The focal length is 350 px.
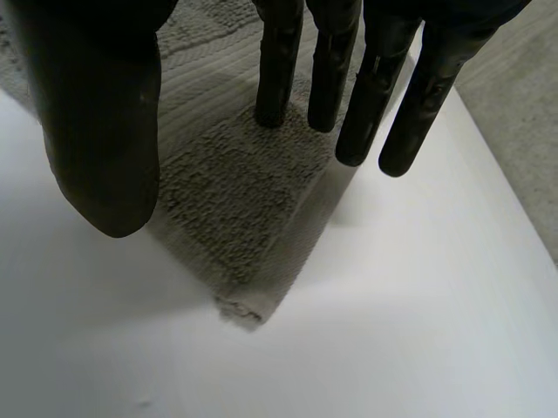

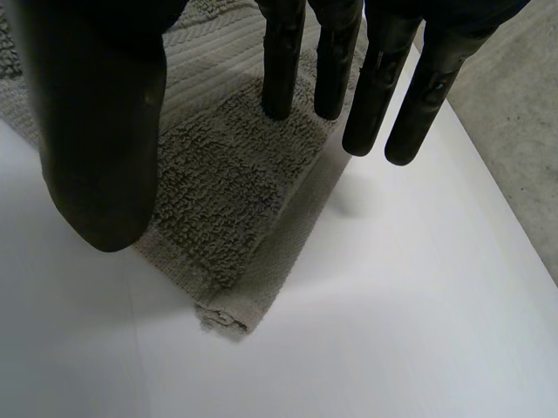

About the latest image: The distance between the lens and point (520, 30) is 48.6 cm.
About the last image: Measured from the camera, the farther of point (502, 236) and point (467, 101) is point (467, 101).
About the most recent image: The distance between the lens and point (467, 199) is 34.4 cm.
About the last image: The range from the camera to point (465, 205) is 32.9 cm.
